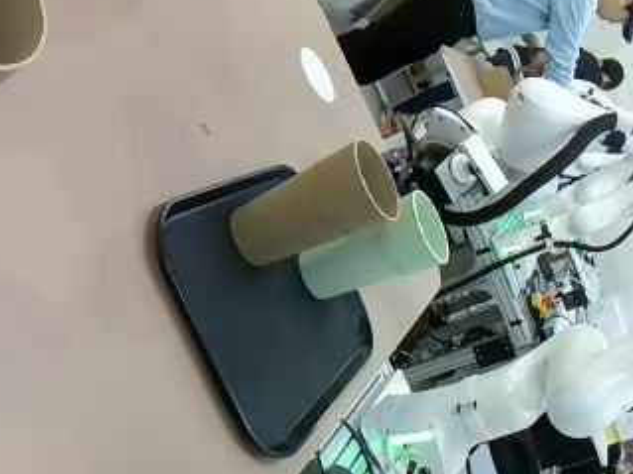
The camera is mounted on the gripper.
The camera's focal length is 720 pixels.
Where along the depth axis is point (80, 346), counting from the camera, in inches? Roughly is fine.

20in.

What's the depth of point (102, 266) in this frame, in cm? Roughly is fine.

55cm.

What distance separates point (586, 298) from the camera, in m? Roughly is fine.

2.88m.

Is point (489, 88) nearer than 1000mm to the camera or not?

Nope.

